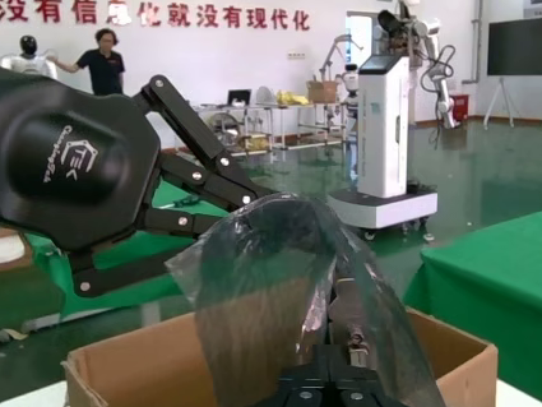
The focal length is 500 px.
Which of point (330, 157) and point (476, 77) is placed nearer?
point (330, 157)

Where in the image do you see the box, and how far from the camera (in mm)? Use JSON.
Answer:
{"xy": [161, 388], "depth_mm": 512}

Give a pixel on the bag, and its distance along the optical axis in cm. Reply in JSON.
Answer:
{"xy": [269, 274], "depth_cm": 17.6}

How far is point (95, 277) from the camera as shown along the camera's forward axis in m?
0.229

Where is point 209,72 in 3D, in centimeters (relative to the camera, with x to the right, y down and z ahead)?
(-71.1, -153.7, 580.3)

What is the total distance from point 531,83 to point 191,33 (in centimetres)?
462.7

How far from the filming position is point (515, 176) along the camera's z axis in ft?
14.972

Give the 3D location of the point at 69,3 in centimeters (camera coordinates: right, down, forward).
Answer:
(-206.3, -205.5, 509.2)

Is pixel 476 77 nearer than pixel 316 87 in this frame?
No

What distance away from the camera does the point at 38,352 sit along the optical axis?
2.163 metres

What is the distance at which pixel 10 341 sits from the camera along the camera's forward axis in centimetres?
225.9

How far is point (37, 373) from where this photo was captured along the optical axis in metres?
2.025

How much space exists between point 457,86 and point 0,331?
22.412 feet

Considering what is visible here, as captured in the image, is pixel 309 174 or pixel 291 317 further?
pixel 309 174

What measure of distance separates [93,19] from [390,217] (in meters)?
3.917

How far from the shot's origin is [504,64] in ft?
22.138

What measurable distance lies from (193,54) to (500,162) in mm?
3579

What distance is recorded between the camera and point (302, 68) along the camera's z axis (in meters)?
6.271

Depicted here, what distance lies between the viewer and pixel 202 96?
5807 mm
